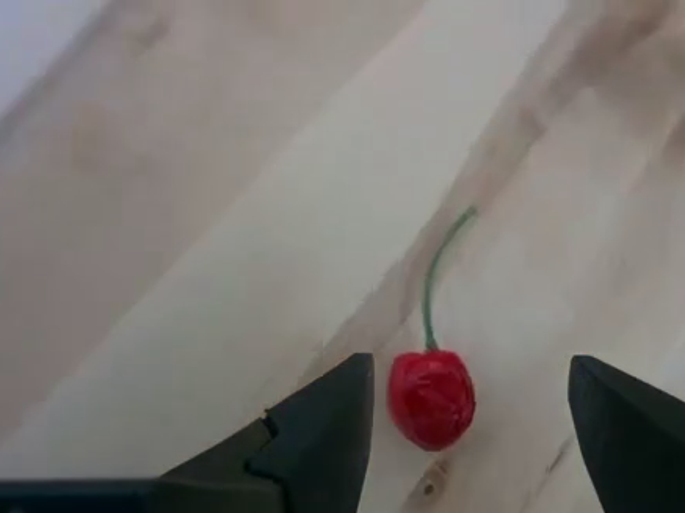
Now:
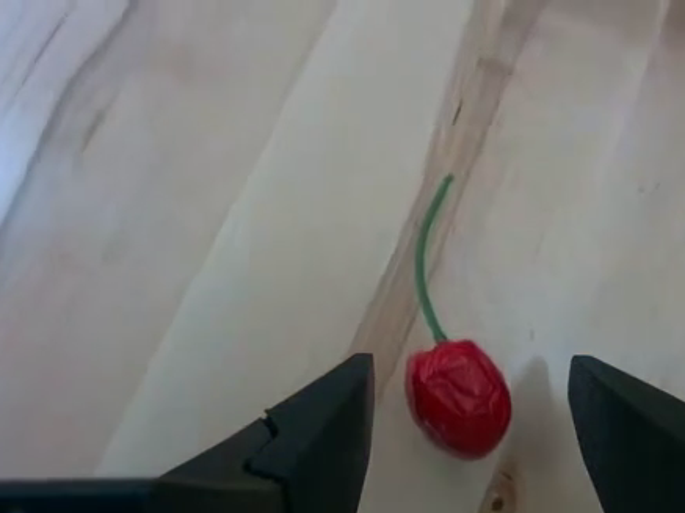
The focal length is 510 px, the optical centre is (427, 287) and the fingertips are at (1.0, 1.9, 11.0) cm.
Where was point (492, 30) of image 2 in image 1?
[538, 91]
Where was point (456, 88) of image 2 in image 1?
[495, 130]
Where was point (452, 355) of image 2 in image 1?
[439, 364]
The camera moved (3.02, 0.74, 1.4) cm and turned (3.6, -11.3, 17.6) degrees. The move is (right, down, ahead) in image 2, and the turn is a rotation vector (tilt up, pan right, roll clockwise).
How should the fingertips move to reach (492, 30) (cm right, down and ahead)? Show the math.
In image 1: (538, 91)
Lens distortion: small
With the camera's turn undone = (538, 91) rotated by (-3.6, 11.3, -17.6) degrees = (580, 77)
Parallax in x = 580 − 492 = 88 px
Pixels from centre = 580 − 427 = 153 px
Depth = (focal length × move right − pixels from centre × move ahead) / parallax = (510 × 3.02 − 153 × 1.4) / 88 = (1540.2 − 214.2) / 88 = 1326 / 88 = 15.1 cm
Right of the camera = (x − centre x) × depth / focal length = (492 − 427) × 15.1 / 510 = 1.9 cm
Down from the camera = (y − centre y) × depth / focal length = (30 − 287) × 15.1 / 510 = -7.6 cm
Offset = (right, down, depth) − fingertips = (1.9, -7.6, 15.1) − (1.0, 1.9, 11.0) = (0.9, -9.5, 4.1) cm
Between the fingers? no
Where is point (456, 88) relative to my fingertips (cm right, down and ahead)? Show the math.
In image 1: (495, 130)
Lens distortion: small
With the camera's turn undone = (495, 130) rotated by (-3.6, 11.3, -17.6) degrees = (550, 130)
Parallax in x = 550 − 456 = 94 px
Pixels from centre = 550 − 427 = 123 px
Depth = (focal length × move right − pixels from centre × move ahead) / parallax = (510 × 3.02 − 123 × 1.4) / 94 = (1540.2 − 172.2) / 94 = 1368 / 94 = 14.6 cm
Right of the camera = (x − centre x) × depth / focal length = (456 − 427) × 14.6 / 510 = 0.8 cm
Down from the camera = (y − centre y) × depth / focal length = (88 − 287) × 14.6 / 510 = -5.7 cm
Offset = (right, down, depth) − fingertips = (0.8, -5.7, 14.6) − (1.0, 1.9, 11.0) = (-0.2, -7.6, 3.6) cm
Between the fingers? no
